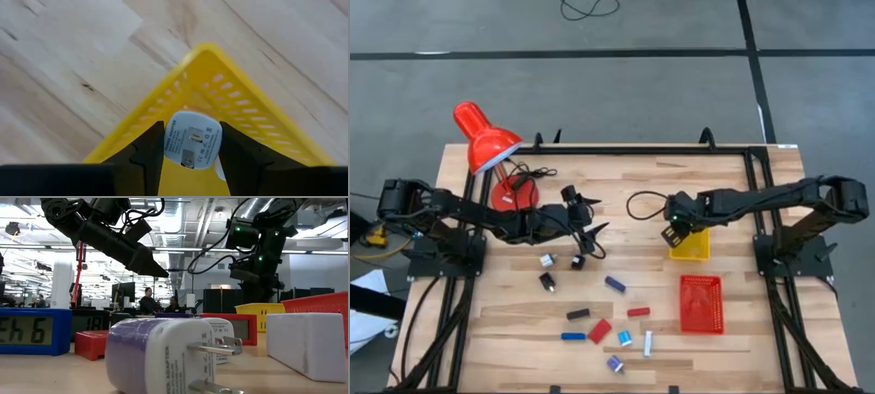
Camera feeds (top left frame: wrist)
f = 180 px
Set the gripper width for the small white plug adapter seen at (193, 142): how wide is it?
approx. 2.9 centimeters

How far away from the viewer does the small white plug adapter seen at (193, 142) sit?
approx. 9.2 centimeters

